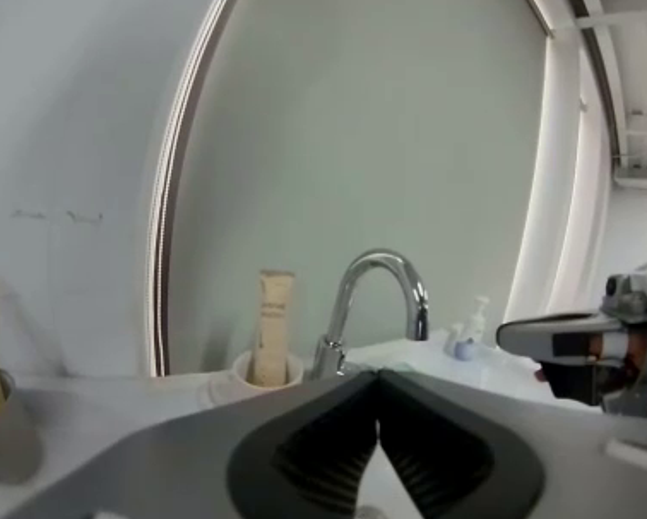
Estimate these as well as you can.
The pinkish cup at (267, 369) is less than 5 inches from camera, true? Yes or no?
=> No
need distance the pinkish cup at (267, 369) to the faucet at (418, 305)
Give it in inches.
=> 7.7 inches
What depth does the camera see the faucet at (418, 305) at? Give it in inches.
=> 9.3 inches
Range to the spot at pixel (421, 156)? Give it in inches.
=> 25.1 inches
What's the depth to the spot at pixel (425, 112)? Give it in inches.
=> 24.1 inches
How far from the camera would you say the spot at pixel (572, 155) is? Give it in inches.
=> 37.7 inches
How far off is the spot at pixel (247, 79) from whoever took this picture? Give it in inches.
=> 16.0 inches
